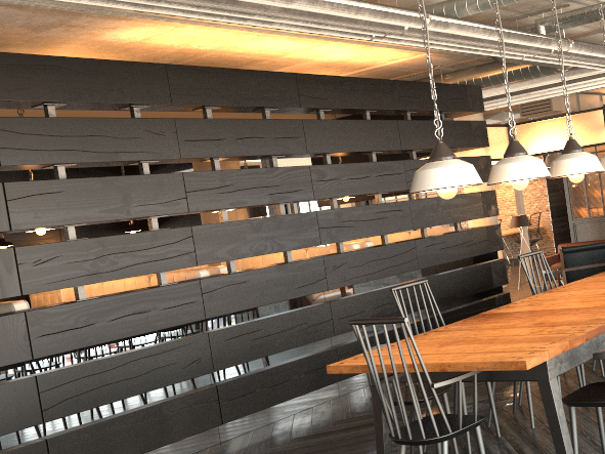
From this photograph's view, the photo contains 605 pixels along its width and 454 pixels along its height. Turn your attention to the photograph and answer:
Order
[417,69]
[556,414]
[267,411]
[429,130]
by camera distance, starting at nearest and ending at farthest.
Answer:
[556,414] → [267,411] → [429,130] → [417,69]

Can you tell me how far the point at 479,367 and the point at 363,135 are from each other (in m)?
4.53

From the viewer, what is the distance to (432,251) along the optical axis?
27.6ft

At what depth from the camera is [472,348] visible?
396 cm

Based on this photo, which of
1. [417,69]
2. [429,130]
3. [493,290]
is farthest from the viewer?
[417,69]

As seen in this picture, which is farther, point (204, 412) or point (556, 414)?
point (204, 412)

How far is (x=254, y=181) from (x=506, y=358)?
374 cm

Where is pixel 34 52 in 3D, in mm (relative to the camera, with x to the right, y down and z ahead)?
(-1984, -1352, 7562)

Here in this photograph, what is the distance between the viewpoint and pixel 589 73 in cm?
898

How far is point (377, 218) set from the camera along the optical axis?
26.0 feet

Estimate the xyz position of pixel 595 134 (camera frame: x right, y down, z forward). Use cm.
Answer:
(460, -151, 1314)

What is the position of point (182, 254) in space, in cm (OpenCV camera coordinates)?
(-79, 20, 652)

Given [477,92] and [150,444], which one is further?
[477,92]

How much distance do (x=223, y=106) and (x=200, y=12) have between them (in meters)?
1.74

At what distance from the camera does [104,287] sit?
7.81 m

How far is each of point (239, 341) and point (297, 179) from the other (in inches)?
55.9

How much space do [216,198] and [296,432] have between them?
1819 millimetres

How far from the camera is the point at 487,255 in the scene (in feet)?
30.1

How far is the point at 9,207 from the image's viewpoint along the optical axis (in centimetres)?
575

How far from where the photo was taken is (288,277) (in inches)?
281

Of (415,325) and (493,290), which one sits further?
(493,290)

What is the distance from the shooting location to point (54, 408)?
19.0ft

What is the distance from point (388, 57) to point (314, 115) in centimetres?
127
